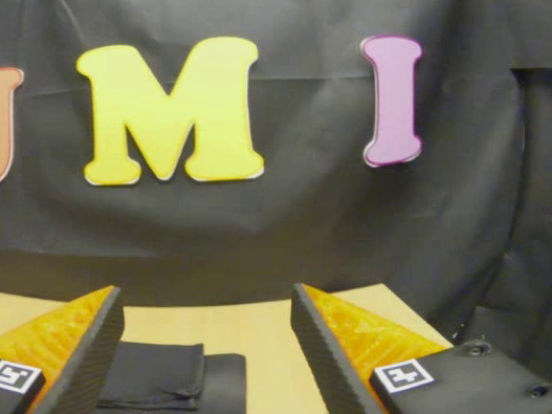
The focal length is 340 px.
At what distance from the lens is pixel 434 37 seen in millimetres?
682

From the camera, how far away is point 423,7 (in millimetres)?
658

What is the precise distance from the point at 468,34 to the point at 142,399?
113.9cm

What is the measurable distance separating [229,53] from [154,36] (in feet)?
0.55

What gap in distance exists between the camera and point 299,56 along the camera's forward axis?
642 mm

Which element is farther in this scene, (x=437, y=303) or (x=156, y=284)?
(x=437, y=303)

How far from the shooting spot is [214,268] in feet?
2.46

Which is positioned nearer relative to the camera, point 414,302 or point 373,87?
point 373,87

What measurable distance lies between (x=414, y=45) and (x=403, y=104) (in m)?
0.17

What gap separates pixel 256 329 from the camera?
0.68 metres

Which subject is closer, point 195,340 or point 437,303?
point 195,340

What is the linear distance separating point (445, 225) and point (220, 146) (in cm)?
63.7

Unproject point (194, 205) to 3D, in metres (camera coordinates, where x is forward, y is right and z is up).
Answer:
(0.676, -0.166, 0.001)

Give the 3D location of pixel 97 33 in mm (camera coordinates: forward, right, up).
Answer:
(544, -365, 412)

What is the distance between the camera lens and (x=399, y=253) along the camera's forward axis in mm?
839

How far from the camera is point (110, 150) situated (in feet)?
2.02

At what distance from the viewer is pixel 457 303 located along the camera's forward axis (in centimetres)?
92.8

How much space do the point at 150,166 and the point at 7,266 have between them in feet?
1.66

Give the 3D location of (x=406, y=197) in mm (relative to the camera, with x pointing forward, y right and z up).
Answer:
(787, 324, 16)

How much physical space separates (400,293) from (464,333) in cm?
34.8

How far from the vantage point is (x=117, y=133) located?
60.7cm
